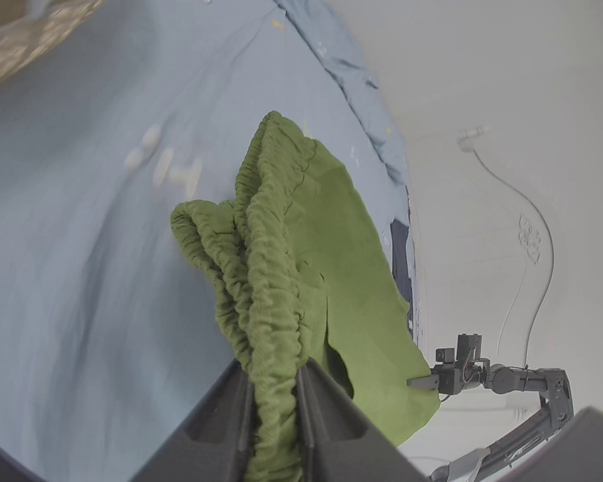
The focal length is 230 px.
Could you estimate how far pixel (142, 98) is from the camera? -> It's about 10.7 centimeters away.
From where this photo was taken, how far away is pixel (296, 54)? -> Approximately 33.9 centimeters.
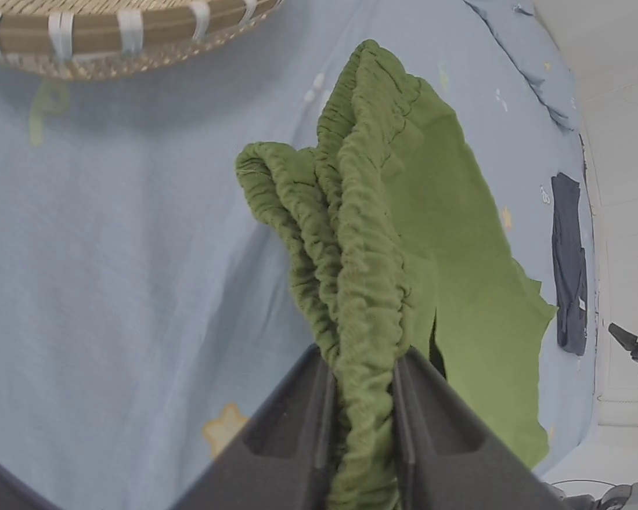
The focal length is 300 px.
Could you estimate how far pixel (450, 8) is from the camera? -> It's about 38.3 centimeters away.
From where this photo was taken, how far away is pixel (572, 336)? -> Approximately 49.4 centimeters.
